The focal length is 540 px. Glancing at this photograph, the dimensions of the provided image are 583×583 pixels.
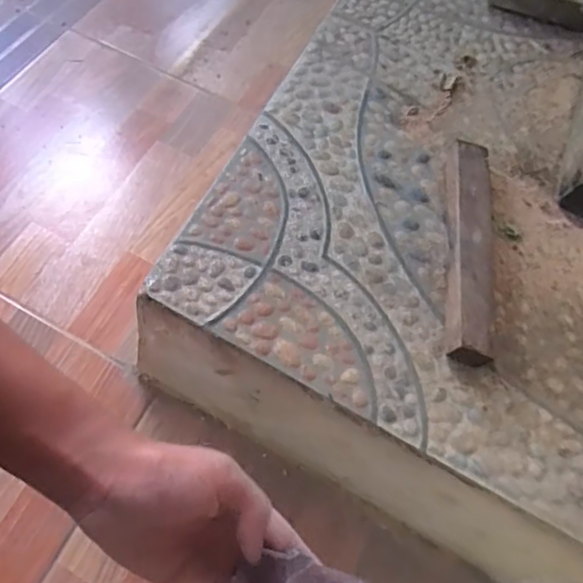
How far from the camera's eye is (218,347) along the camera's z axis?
0.398 metres

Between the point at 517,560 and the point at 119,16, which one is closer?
the point at 517,560

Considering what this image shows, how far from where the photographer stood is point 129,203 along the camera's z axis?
0.632 m

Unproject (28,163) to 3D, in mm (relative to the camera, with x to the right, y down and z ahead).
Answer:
(-334, -163, 631)

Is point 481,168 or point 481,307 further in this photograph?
point 481,168

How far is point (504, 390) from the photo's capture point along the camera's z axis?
1.434ft

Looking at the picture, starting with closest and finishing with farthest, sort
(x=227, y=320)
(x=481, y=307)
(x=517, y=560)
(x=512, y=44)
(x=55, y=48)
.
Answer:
(x=227, y=320)
(x=481, y=307)
(x=517, y=560)
(x=512, y=44)
(x=55, y=48)

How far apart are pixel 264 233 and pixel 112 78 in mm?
448

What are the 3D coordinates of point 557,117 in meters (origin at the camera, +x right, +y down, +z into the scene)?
(0.264, -0.181, 0.600)

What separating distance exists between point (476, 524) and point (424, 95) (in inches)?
15.20

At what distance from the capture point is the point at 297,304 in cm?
41.9

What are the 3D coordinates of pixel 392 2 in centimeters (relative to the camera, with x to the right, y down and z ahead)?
(11.3, -33.5, 62.9)

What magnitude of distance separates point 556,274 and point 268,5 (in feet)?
2.085

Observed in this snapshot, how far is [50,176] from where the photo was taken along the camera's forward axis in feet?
2.059

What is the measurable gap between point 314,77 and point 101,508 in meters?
0.431

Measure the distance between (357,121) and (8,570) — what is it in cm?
50.4

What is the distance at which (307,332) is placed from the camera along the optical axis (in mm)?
411

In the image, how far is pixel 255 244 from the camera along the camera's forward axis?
431 millimetres

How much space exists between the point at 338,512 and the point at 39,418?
0.330 meters

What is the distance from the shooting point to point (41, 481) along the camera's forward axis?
301mm

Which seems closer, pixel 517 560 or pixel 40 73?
pixel 517 560

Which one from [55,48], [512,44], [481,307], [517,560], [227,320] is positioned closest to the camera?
[227,320]

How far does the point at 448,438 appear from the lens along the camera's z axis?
407 mm
